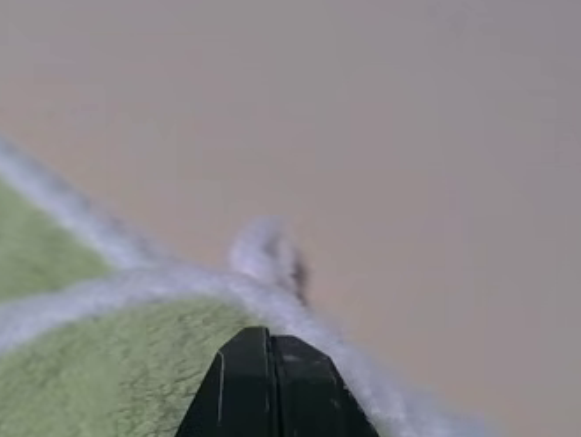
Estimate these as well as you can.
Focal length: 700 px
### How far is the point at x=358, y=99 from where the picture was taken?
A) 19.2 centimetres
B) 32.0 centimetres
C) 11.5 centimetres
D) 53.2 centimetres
A

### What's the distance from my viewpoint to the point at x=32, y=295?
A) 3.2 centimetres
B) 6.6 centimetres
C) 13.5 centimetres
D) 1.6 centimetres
C

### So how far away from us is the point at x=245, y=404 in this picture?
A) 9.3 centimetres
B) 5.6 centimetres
A

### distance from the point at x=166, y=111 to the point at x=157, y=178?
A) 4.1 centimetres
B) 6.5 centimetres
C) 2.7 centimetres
C

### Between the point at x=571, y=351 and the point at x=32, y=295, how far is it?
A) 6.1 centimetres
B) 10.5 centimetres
B

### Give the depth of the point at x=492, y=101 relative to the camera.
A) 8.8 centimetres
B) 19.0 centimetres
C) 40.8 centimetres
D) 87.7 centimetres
B

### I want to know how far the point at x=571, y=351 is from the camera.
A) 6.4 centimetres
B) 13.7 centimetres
B

